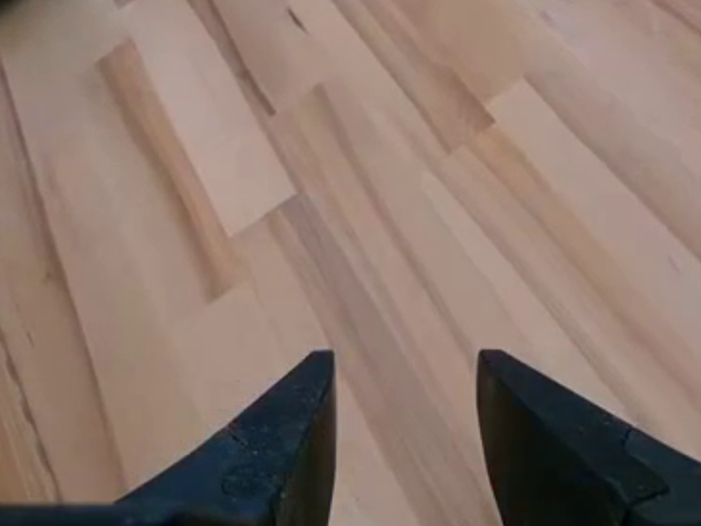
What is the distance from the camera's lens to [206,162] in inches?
13.36

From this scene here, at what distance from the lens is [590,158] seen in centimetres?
26.6

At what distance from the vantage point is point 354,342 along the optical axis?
27.3 cm

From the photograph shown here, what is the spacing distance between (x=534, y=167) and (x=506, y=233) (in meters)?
0.033

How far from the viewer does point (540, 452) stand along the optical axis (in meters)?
0.079

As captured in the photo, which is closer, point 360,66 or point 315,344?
point 315,344

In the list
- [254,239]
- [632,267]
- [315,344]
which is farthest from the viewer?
[254,239]

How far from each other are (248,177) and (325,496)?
0.253m

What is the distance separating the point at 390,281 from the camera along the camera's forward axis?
0.277 metres

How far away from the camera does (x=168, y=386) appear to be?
11.66 inches

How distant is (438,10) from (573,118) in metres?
0.098

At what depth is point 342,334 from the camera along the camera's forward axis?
27.5 centimetres

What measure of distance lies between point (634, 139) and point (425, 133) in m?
0.092

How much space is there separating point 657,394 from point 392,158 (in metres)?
0.153

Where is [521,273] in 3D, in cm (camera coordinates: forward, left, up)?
(25.9, -7.1, -0.4)

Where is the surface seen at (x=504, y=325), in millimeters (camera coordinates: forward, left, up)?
(253, -62, -25)

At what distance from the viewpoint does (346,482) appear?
251mm

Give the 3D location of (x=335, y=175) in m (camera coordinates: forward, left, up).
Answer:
(0.307, 0.007, 0.043)

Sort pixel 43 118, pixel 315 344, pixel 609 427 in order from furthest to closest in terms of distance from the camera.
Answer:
pixel 43 118
pixel 315 344
pixel 609 427

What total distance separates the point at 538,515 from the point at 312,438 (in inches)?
1.24

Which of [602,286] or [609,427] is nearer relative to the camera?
[609,427]

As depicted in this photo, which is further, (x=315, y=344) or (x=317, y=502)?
(x=315, y=344)

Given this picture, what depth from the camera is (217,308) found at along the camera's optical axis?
0.303 m
